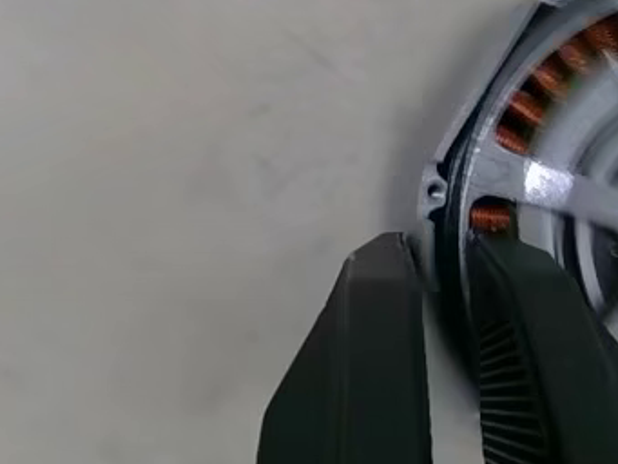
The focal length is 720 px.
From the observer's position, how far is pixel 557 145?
0.10 meters

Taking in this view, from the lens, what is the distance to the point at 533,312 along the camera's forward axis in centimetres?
7.2

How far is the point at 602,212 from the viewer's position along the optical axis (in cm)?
9.8

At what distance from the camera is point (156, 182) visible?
11.6cm

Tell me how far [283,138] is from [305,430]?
0.06 m

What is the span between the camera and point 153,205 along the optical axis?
0.381ft

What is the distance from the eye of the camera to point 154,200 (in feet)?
0.38

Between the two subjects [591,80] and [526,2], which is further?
[526,2]

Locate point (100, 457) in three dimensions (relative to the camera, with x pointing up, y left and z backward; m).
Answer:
(-0.035, 0.032, -0.115)

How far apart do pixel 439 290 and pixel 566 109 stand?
0.03 m

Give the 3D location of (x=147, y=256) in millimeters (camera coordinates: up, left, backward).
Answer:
(-4, 25, -116)

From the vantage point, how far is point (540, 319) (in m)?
0.07

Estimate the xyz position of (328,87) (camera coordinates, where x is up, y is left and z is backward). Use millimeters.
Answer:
(24, -3, -120)

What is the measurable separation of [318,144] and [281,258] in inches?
0.78

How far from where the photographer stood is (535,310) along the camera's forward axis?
7.2cm

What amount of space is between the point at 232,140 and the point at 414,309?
0.174ft

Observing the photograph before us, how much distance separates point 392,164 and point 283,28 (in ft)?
0.10

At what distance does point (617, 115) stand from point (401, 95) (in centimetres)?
3.7

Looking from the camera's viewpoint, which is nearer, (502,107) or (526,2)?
(502,107)

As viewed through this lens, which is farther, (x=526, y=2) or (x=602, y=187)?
(x=526, y=2)

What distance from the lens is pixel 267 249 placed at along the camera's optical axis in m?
0.12
